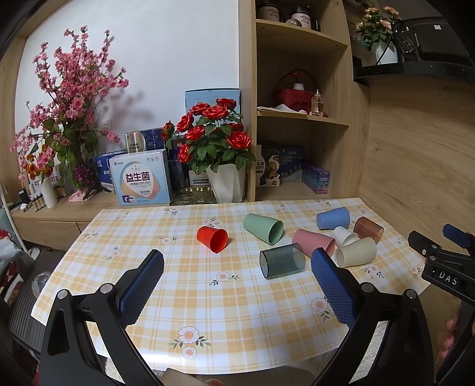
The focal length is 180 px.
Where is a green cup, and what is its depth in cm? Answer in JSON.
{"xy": [263, 228], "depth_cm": 48.5}
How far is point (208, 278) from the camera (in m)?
0.393
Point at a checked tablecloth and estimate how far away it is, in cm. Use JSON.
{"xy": [208, 297], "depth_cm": 34.4}
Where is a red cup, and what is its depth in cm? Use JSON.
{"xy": [212, 238], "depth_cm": 48.4}
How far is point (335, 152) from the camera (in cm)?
76.0
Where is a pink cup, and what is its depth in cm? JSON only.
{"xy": [313, 242], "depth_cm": 41.8}
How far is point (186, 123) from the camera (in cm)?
57.2
